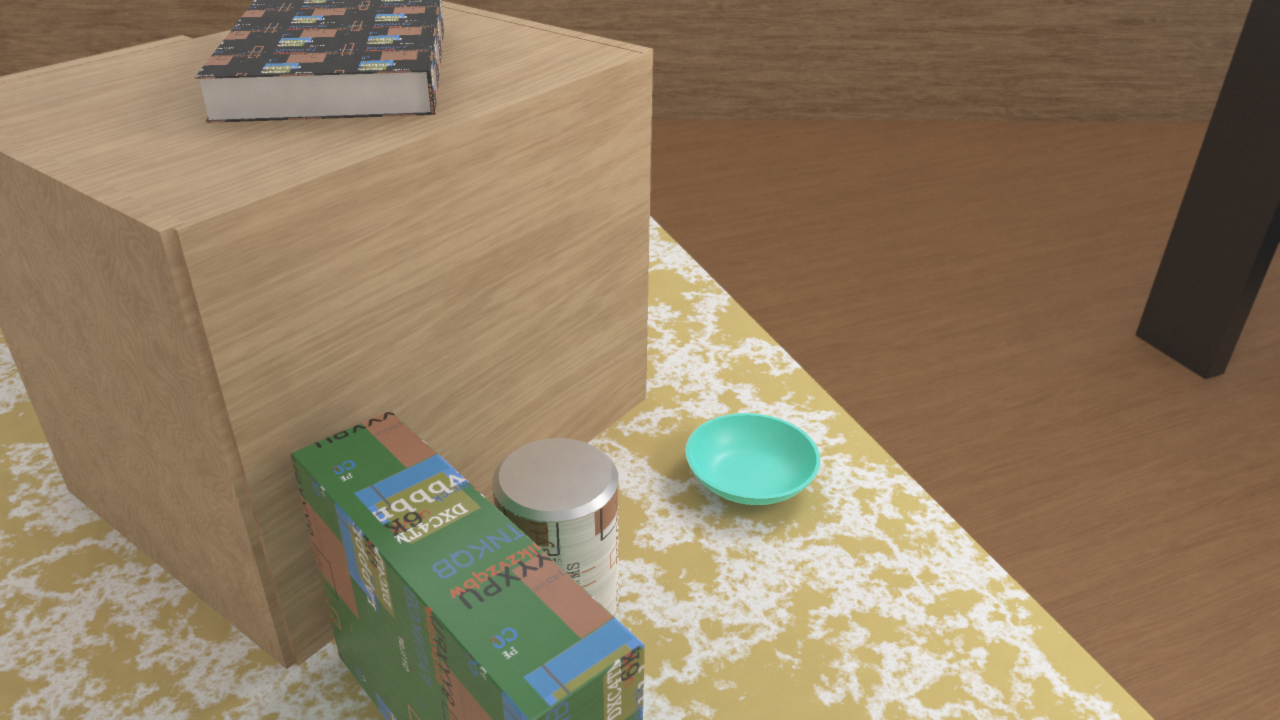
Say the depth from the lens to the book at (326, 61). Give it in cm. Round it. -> 55 cm.
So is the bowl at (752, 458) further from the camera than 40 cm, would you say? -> Yes.
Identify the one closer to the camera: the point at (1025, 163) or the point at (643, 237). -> The point at (643, 237).
